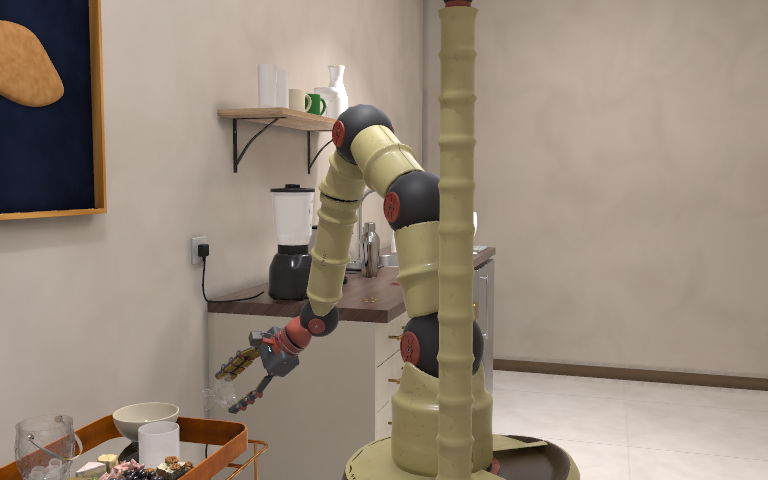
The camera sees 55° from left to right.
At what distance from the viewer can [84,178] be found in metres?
1.821

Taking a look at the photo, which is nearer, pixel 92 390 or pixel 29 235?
pixel 29 235

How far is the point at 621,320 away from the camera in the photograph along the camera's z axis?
481.9cm

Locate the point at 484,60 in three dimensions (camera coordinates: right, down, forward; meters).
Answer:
(0.675, -1.206, 4.949)

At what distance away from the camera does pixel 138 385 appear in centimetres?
208.1

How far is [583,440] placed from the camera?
3708mm

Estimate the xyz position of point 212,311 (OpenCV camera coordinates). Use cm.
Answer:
(-56.4, 23.5, 242.0)

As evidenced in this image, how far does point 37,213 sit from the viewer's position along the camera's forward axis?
1637mm

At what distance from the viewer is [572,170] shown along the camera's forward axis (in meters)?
4.836

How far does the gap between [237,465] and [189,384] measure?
75.6cm

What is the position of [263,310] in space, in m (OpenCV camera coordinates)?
(-0.387, 0.226, 2.365)

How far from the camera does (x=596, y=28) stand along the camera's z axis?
4725mm

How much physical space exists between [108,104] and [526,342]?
3673 mm

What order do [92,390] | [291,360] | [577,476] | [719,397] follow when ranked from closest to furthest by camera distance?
[577,476] → [291,360] → [92,390] → [719,397]

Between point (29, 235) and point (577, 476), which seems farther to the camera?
point (29, 235)

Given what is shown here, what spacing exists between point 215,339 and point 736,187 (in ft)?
11.578

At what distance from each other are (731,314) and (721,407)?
0.663m

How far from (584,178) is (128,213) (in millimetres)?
3464

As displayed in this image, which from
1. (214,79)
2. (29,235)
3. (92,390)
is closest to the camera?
(29,235)

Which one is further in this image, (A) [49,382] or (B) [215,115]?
(B) [215,115]

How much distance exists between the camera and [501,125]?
4.949 m

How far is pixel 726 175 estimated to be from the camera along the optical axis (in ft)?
14.986

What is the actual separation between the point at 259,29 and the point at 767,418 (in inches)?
133.46
